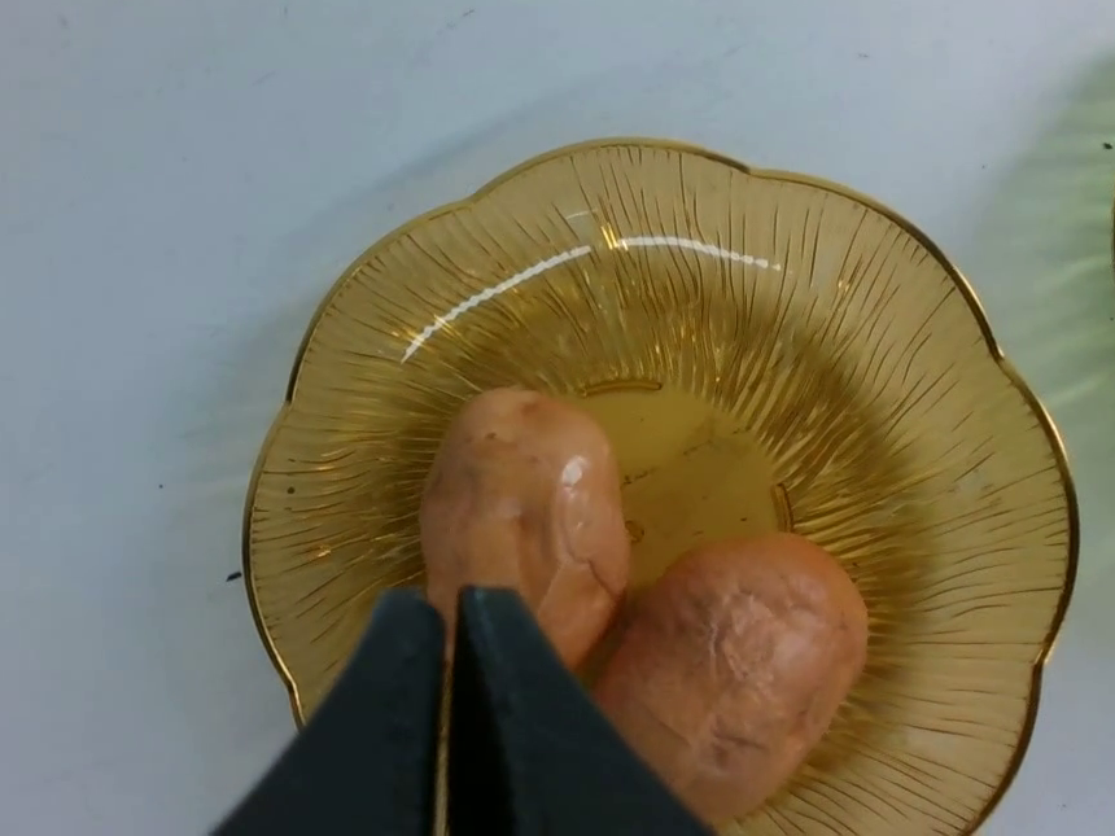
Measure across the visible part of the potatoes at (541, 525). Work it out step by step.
Real size ≈ 6.5 cm
Endpoints: (424, 488), (629, 553)
Apparent size = √((629 − 424)² + (553 − 488)²) = 215 px
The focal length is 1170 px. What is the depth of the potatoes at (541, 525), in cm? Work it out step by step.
Distance = focal length × real size ÷ apparent size = 1170 × 6.5 ÷ 215 = 35.4 cm
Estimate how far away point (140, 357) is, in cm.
44.3
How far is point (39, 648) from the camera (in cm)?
43.0
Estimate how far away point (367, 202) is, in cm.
43.7
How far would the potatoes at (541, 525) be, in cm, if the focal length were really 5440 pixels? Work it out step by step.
Distance = focal length × real size ÷ apparent size = 5440 × 6.5 ÷ 215 = 164.5 cm
